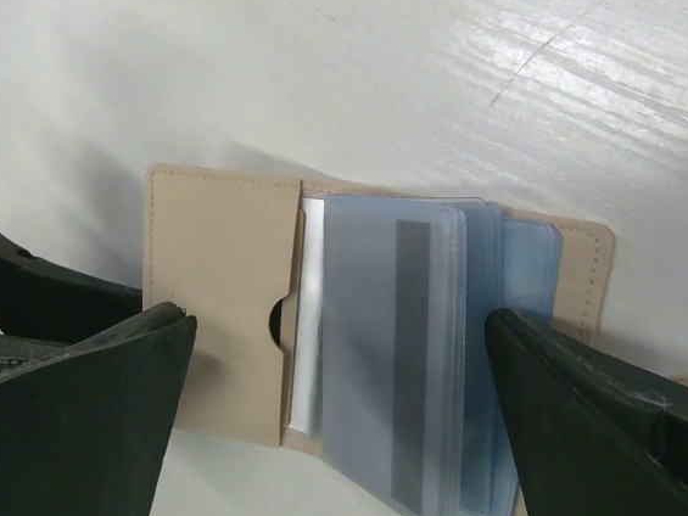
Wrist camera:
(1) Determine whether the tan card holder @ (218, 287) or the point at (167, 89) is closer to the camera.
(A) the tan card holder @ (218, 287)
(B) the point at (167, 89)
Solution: A
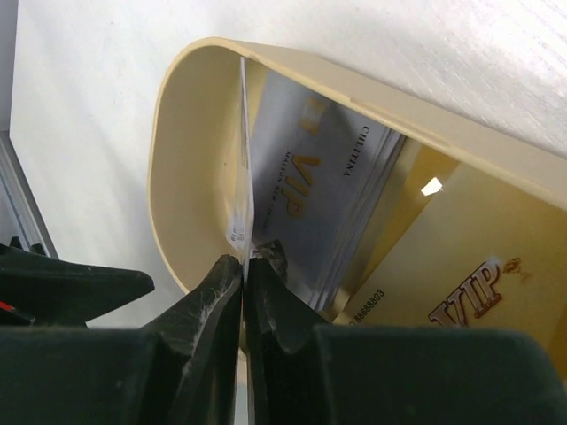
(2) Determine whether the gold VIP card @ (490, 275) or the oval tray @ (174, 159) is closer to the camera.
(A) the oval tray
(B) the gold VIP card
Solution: B
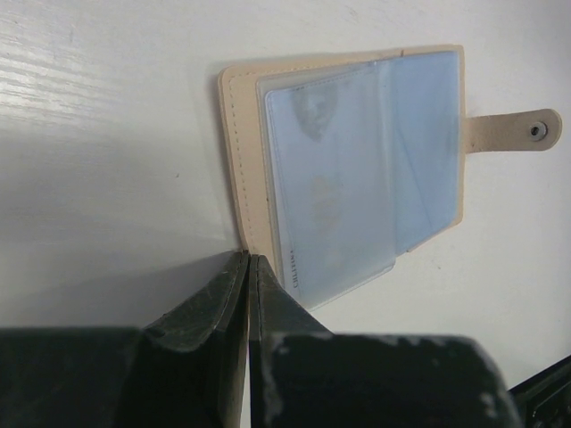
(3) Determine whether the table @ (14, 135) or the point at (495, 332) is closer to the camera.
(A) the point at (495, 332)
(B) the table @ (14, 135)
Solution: B
